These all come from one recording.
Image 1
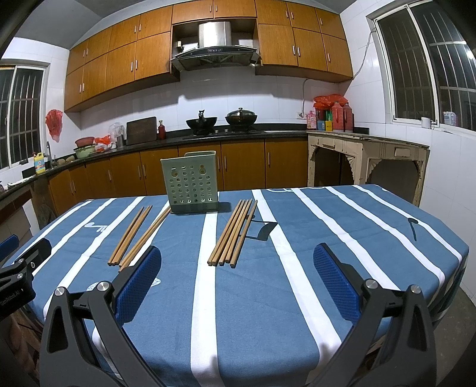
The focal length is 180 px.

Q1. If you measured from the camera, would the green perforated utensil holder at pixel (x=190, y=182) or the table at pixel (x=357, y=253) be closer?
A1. The table

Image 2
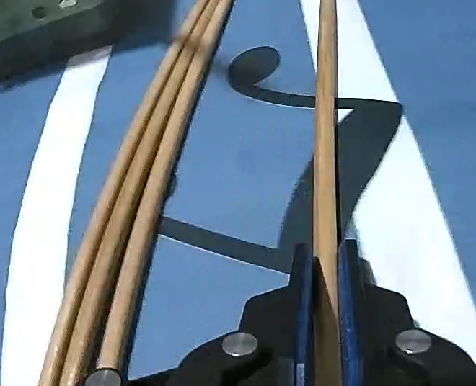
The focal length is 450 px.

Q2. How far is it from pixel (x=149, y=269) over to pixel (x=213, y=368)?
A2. 3.1 inches

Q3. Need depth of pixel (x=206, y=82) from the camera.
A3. 7.6 inches

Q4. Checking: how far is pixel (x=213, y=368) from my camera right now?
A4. 2.9 inches

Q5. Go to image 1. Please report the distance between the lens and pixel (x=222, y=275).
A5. 10.0 inches

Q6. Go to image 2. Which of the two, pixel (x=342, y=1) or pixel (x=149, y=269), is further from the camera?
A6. Pixel (x=342, y=1)

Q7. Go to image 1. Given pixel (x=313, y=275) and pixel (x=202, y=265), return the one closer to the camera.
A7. Pixel (x=313, y=275)

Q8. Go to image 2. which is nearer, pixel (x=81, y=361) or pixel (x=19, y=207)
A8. Pixel (x=81, y=361)

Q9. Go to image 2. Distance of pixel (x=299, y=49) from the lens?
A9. 7.5 inches

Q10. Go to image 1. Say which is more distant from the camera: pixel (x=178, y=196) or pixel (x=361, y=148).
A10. Pixel (x=361, y=148)

